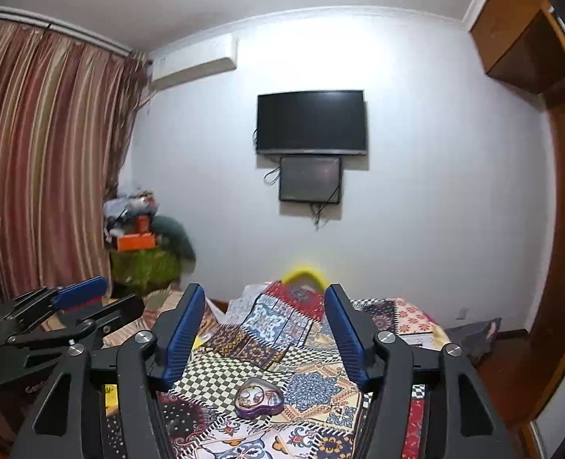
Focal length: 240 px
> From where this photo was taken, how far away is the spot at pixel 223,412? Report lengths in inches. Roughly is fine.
15 inches.
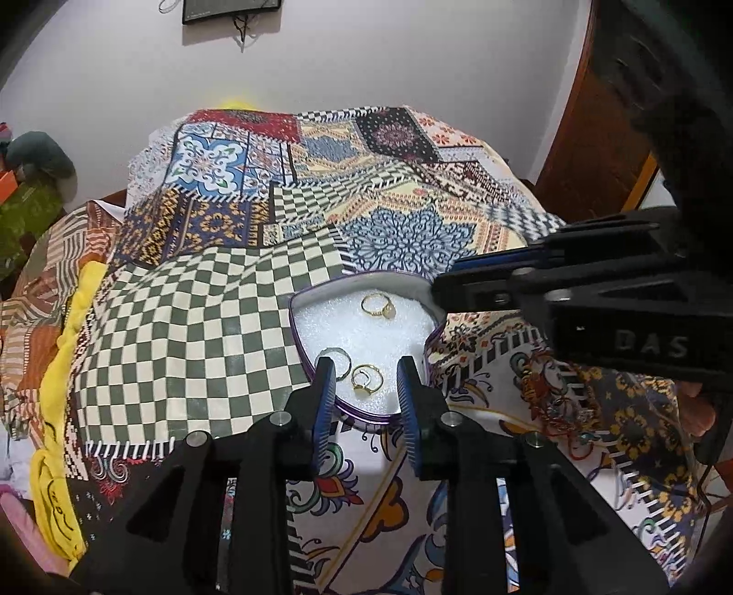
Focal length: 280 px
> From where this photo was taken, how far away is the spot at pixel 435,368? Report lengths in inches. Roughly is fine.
7 inches.
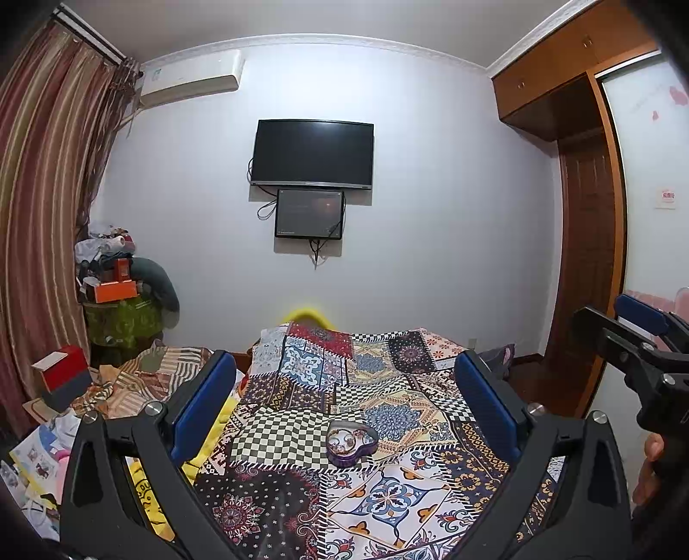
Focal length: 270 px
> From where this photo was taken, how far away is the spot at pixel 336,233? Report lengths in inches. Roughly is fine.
61 inches.
